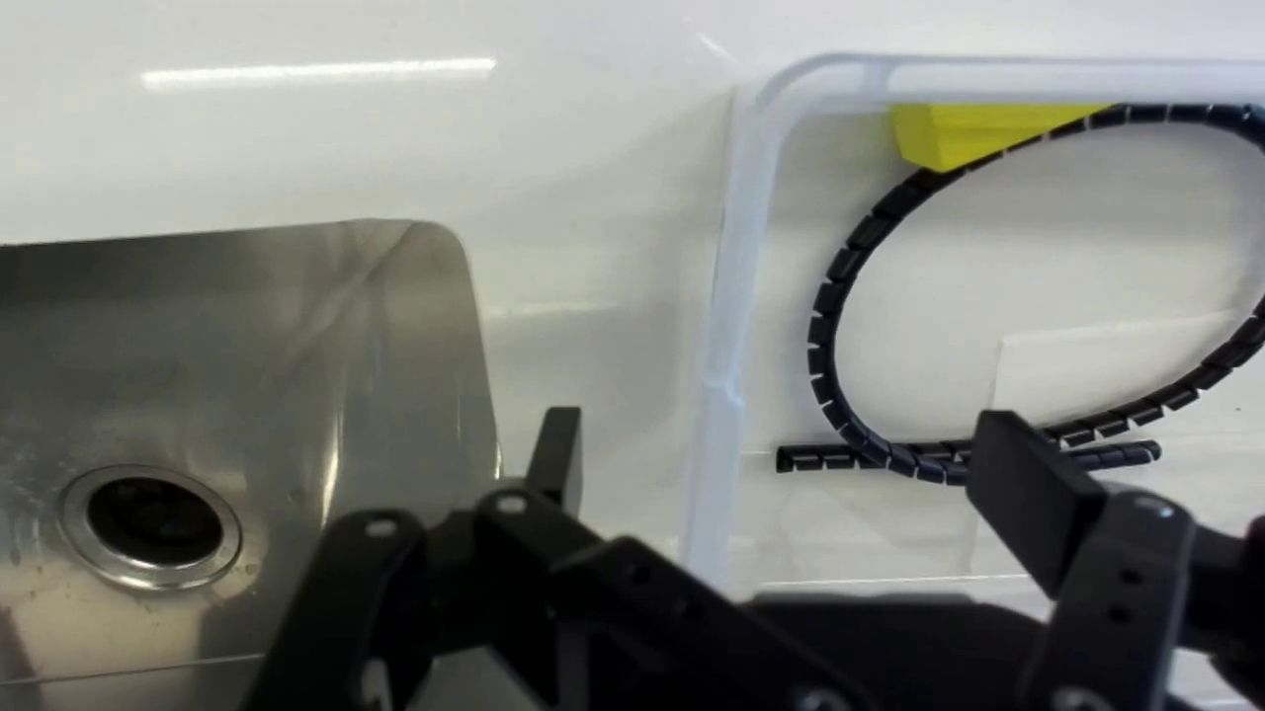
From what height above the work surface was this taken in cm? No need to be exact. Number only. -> 24
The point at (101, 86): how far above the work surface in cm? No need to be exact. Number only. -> 0
